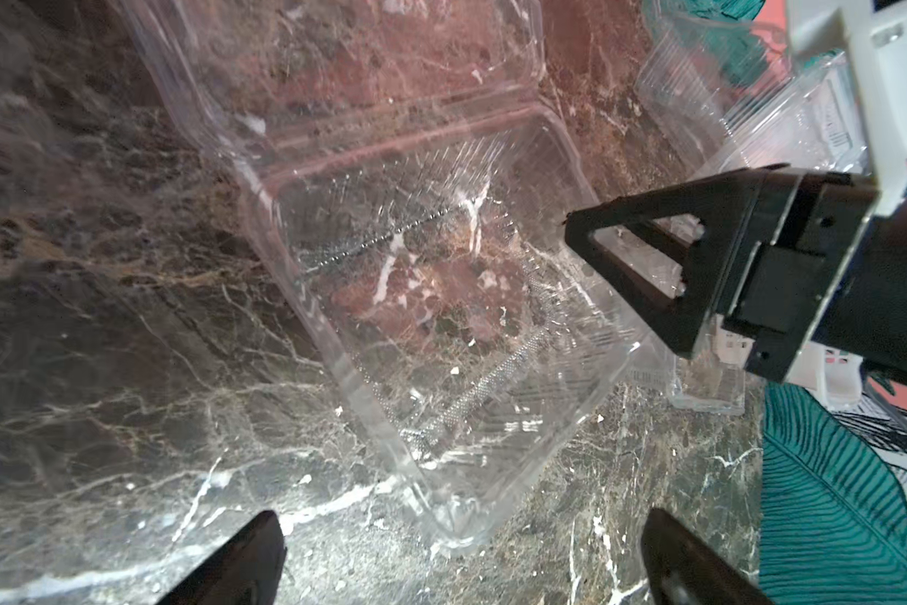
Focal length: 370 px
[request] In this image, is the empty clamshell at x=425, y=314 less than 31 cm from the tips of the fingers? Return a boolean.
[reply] true
